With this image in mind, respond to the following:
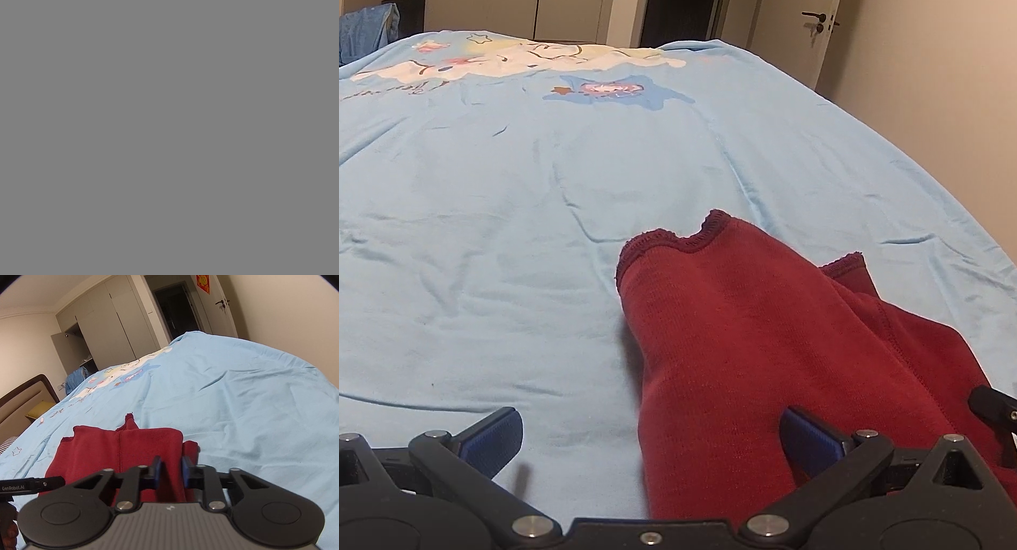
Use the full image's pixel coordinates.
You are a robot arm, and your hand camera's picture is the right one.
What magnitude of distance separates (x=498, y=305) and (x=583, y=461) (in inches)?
4.41

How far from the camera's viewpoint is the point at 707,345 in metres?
0.154

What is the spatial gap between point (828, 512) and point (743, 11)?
13.499ft

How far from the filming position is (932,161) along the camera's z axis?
1.547 meters

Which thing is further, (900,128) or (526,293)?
(900,128)

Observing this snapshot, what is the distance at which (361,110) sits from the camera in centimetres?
51.2

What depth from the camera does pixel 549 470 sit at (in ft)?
0.494

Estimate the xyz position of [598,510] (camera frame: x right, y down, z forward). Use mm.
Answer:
(-31, 95, 141)

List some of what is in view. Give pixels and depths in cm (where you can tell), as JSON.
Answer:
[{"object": "dark red knitted garment", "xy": [754, 331]}, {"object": "light blue bedsheet", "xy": [432, 267], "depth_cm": 23.5}, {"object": "white door", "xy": [813, 15], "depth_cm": 176.9}]

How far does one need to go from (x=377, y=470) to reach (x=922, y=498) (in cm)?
11.2

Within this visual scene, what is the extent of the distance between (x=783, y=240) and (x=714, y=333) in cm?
20.6

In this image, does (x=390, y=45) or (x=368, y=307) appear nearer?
(x=368, y=307)

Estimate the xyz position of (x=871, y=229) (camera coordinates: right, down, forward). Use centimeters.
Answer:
(21.4, -5.3, 40.9)

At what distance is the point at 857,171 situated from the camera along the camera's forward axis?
54.1cm

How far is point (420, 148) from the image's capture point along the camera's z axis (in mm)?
381

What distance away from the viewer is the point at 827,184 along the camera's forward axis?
0.477 meters

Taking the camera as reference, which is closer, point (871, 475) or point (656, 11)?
point (871, 475)

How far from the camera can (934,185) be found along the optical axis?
21.91 inches
